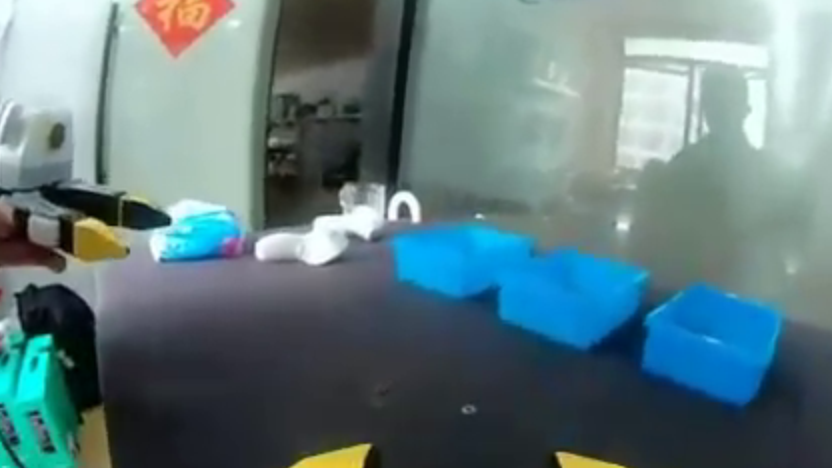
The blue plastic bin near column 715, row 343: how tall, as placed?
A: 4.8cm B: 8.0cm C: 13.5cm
A
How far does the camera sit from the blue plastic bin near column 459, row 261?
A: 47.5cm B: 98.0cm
A
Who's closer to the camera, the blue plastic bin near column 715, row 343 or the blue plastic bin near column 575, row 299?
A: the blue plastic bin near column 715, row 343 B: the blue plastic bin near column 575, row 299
A
